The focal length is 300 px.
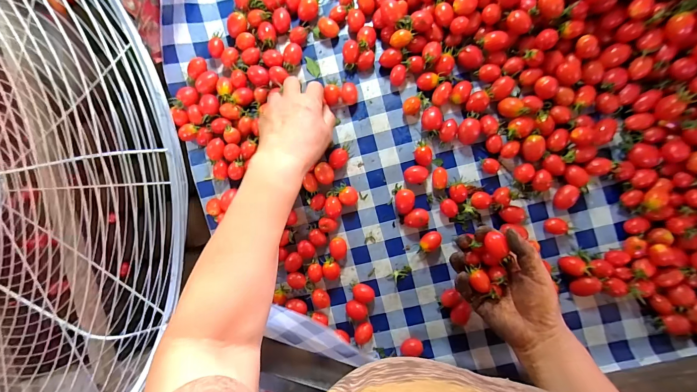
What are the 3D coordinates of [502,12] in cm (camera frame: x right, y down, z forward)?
(19.2, -22.9, 37.8)

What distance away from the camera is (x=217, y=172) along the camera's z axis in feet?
1.417

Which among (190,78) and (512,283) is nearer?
(512,283)

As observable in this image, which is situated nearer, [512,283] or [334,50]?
[512,283]

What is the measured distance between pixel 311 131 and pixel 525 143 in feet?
0.912

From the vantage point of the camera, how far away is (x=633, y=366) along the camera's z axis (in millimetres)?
381

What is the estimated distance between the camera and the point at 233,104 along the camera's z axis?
0.423 metres

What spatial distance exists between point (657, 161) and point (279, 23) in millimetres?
515

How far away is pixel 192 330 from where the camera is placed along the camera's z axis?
0.249 m

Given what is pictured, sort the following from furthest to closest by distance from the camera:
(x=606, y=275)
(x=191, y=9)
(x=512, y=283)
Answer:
(x=191, y=9), (x=606, y=275), (x=512, y=283)

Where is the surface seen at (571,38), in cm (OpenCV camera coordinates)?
(27.9, -19.7, 38.0)

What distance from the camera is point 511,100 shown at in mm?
391

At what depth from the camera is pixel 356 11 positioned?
0.409 metres

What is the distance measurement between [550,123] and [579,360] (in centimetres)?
26.8

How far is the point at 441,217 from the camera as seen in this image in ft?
1.353

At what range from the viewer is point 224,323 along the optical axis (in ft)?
0.835

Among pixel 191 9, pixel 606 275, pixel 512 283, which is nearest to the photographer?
pixel 512 283

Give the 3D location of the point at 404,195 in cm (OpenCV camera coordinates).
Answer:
(7.3, -0.1, 39.8)

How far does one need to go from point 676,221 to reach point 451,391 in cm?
36.1

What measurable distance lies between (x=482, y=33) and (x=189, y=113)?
41.4 cm

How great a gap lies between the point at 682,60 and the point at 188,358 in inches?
23.65

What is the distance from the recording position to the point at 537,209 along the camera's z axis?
41.9 cm

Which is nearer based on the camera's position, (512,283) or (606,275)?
(512,283)
